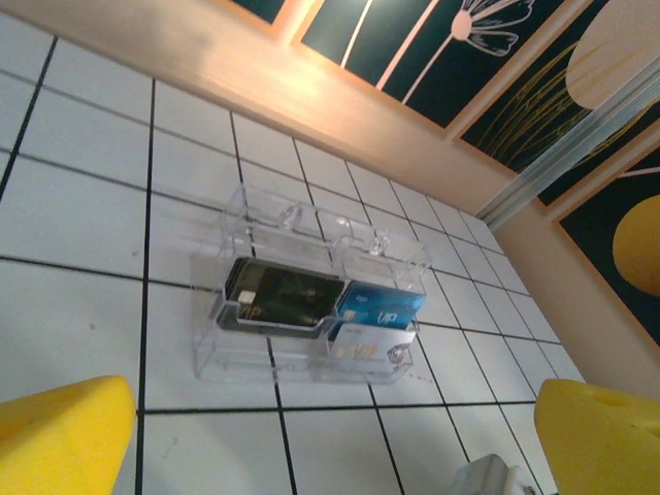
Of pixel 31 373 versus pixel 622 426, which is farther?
pixel 31 373

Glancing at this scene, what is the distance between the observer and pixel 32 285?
257 millimetres

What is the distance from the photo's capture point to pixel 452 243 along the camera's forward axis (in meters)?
0.70

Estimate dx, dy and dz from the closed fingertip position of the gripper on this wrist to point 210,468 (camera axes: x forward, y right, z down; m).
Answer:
(0.157, -0.074, 0.101)

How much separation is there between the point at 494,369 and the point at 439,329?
9.4 centimetres

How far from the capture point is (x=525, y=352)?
0.60 metres

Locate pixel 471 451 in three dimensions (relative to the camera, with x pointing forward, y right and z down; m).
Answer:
(0.400, 0.142, 0.199)

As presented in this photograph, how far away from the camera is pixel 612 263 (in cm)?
72.4

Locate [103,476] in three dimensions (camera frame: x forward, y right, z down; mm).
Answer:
(83, -46, 47)

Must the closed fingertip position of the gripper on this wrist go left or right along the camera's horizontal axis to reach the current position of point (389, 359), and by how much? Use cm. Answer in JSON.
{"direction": "right", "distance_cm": 5.5}

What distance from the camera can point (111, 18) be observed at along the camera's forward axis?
45.7 cm

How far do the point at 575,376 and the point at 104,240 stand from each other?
0.70 metres

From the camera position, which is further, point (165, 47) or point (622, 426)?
point (165, 47)

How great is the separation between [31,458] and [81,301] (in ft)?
0.78

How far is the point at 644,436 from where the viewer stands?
65 millimetres

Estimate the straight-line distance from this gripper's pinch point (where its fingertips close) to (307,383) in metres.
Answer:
0.25

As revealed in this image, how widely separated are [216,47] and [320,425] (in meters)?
0.46

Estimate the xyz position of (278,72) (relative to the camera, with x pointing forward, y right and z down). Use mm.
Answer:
(557, -67, -243)

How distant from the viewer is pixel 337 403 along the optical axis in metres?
0.34

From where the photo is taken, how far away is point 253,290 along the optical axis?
0.28 meters

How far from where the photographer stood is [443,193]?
2.721 feet

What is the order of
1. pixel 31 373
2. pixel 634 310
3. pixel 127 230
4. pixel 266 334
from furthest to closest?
pixel 634 310 → pixel 127 230 → pixel 266 334 → pixel 31 373

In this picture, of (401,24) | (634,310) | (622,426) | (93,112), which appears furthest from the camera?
(634,310)

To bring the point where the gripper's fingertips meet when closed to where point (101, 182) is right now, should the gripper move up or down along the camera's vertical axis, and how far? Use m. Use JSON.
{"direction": "up", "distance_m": 0.091}

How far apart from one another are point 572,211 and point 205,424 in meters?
0.80

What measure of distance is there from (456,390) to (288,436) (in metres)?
0.23

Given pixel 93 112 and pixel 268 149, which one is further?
pixel 268 149
